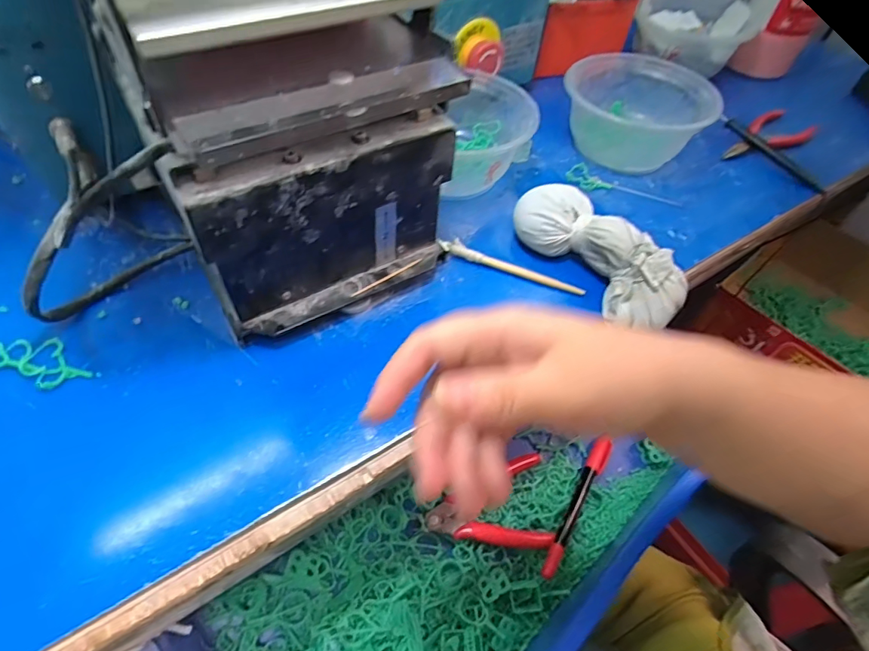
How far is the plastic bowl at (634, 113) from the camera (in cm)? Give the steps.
Edges: (570, 110), (723, 110)
Real size ≈ 14.7 cm
Apparent size = 723 - 570 = 153 px
Focal length ≈ 480 px
Depth = focal length × real size / apparent size = 480 × 14.7 / 153 = 46.1 cm
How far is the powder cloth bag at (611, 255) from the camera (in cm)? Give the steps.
Edges: (516, 202), (679, 310)
Real size ≈ 14.3 cm
Apparent size = √((679 - 516)² + (310 - 202)²) = 196 px
Depth = focal length × real size / apparent size = 480 × 14.3 / 196 = 35.0 cm
